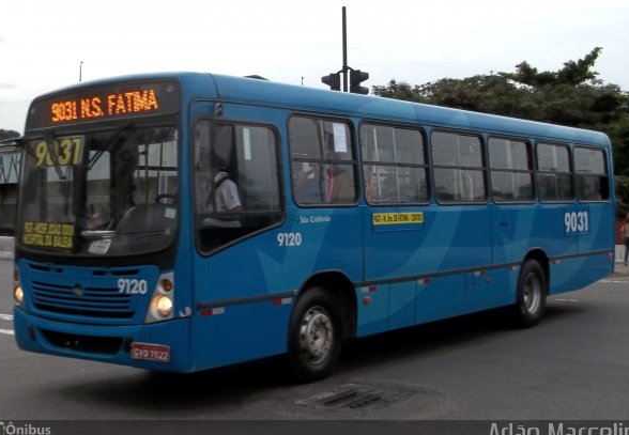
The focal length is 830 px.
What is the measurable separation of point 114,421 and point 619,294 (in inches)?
511

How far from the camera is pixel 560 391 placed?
310 inches

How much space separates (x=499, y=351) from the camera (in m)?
10.2

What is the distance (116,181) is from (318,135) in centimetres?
222

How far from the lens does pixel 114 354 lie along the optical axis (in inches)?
278

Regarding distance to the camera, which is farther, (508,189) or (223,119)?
(508,189)

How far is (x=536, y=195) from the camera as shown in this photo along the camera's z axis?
40.4 ft

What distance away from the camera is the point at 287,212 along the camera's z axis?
783cm

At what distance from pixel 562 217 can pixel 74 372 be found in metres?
7.75

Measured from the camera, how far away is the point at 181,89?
23.1 feet

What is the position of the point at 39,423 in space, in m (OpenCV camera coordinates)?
(-2.22, 1.67, 6.69)

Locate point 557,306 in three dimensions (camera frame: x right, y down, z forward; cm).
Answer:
(436, 159, 1480)

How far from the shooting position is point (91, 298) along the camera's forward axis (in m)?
7.18

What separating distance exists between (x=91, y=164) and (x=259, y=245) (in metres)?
1.67

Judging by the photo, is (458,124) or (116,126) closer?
(116,126)

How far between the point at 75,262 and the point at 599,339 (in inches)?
281

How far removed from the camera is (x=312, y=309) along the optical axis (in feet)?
26.7

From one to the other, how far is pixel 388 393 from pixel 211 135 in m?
2.93

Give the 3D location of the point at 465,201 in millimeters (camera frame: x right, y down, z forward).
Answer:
(1950, -207, 10644)

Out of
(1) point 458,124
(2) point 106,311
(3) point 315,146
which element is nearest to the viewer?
(2) point 106,311

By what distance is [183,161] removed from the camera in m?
6.90

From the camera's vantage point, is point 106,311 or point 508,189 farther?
point 508,189

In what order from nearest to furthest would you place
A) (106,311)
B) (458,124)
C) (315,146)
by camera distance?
(106,311) → (315,146) → (458,124)
